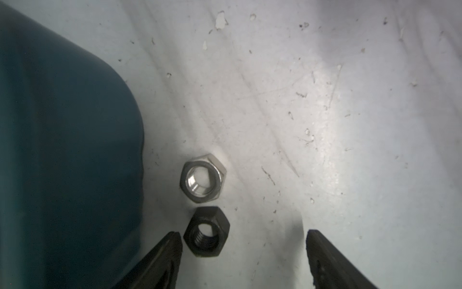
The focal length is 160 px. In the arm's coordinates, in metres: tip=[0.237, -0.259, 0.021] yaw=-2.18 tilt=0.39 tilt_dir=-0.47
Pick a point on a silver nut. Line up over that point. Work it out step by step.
Silver nut: pixel (203, 178)
Going straight down, the gripper lands at: (237, 228)
Gap right in the picture ~ -0.020 m
Gap up in the picture ~ 0.032 m
Picture right, in the arm's axes = (cos(yaw), sin(yaw)) = (cos(-2.18), sin(-2.18)) = (-0.572, -0.820)
Picture up, in the arm's axes = (-sin(yaw), cos(yaw)) = (0.820, -0.572)
Move = gap right * picture right + gap up * picture up = -0.020 * (-0.572, -0.820) + 0.032 * (0.820, -0.572) = (0.038, -0.002) m
New position = tip + move = (0.237, -0.259) + (0.038, -0.002) = (0.275, -0.261) m
Length of the move = sqrt(0.038**2 + (-0.002)**2) = 0.038 m
Lined up to begin with (within 0.02 m)? 0.038 >= 0.02, so no
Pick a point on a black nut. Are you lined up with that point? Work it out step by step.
Black nut: pixel (206, 231)
Going straight down, the gripper lands at: (237, 228)
Gap right in the picture ~ -0.019 m
Gap up in the picture ~ -0.001 m
Picture right, in the arm's axes = (cos(yaw), sin(yaw)) = (cos(-2.18), sin(-2.18)) = (-0.572, -0.820)
Picture up, in the arm's axes = (-sin(yaw), cos(yaw)) = (0.820, -0.572)
Move = gap right * picture right + gap up * picture up = -0.019 * (-0.572, -0.820) + (-0.001) * (0.820, -0.572) = (0.010, 0.016) m
New position = tip + move = (0.237, -0.259) + (0.010, 0.016) = (0.247, -0.243) m
Length of the move = sqrt(0.010**2 + 0.016**2) = 0.019 m
Lined up (within 0.02 m)? 0.019 < 0.02, so yes
